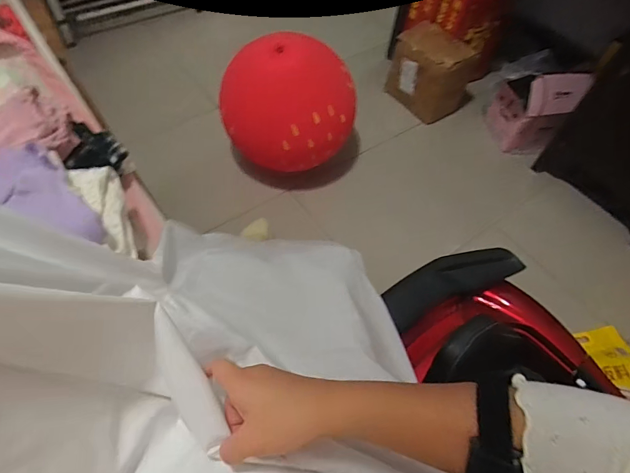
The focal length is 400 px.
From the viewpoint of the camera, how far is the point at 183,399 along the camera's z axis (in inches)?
12.67

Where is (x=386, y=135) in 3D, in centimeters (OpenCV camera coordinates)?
(27.8, -39.3, 155.1)

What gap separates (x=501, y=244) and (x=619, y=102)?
1.865 ft

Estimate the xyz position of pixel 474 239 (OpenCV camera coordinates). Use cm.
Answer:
(60.5, 1.1, 150.9)

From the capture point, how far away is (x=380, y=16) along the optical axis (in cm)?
199.5

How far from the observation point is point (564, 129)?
1.410 m

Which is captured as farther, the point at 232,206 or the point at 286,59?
the point at 232,206

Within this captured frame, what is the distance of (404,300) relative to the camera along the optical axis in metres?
0.757

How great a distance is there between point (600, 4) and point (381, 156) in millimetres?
813

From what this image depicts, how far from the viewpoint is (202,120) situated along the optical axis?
1.513 meters

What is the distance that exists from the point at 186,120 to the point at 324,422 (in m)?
1.448

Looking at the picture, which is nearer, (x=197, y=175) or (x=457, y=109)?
(x=197, y=175)

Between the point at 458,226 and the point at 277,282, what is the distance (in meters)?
1.173

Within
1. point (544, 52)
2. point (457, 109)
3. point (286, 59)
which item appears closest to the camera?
point (286, 59)

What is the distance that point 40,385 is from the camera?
0.253 m

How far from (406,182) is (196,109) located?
2.813 ft

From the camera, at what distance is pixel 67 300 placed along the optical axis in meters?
0.254

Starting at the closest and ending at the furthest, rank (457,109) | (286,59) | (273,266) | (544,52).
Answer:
(273,266) → (286,59) → (544,52) → (457,109)

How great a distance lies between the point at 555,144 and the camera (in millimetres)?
1458

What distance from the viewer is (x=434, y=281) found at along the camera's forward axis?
2.597 feet

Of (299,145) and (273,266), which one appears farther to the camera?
(299,145)

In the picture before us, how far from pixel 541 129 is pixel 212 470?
1576 mm

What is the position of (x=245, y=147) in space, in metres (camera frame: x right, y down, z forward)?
(-0.211, -0.270, 1.207)
